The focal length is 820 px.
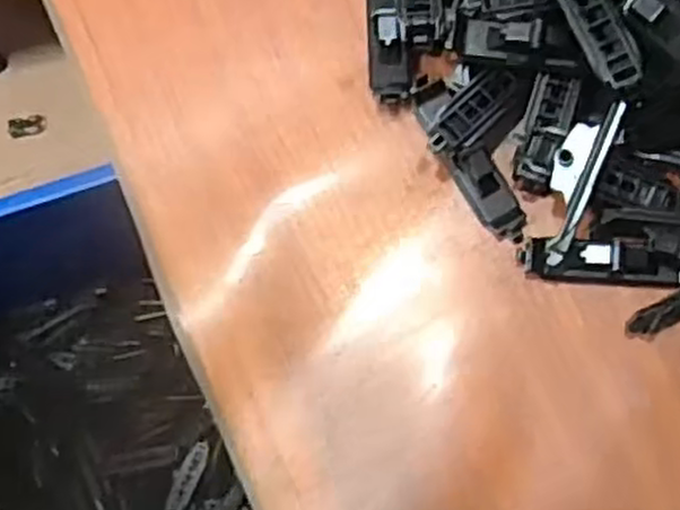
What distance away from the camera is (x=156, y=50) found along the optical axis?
1.299ft

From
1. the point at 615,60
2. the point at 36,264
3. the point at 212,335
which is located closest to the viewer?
the point at 615,60

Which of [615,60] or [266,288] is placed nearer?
[615,60]

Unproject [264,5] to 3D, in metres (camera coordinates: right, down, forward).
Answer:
(-0.034, -0.117, 0.389)

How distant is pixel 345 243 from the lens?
0.367m

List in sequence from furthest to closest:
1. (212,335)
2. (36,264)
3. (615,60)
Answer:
(36,264) → (212,335) → (615,60)

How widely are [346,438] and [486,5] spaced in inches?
7.66

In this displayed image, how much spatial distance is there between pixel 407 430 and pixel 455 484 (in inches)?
1.19

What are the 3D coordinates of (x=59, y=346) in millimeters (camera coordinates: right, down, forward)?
(-295, 98, 931)

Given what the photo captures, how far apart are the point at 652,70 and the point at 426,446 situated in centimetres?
18.1

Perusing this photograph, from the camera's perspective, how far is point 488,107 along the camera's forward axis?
350mm

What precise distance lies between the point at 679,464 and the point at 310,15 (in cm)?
26.1

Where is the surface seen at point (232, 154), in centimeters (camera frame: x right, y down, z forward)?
(-4.7, -4.6, 38.0)

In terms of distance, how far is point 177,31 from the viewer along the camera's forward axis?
1.293ft

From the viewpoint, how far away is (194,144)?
15.09 inches

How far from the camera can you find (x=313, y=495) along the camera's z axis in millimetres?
352

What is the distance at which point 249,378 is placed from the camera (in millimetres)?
362

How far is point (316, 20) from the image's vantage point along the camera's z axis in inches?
15.23

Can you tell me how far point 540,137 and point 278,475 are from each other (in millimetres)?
182

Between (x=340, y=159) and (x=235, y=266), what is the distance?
67 mm

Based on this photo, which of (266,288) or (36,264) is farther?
(36,264)

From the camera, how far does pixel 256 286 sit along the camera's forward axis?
36.6 cm

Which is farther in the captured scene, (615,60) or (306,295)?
(306,295)
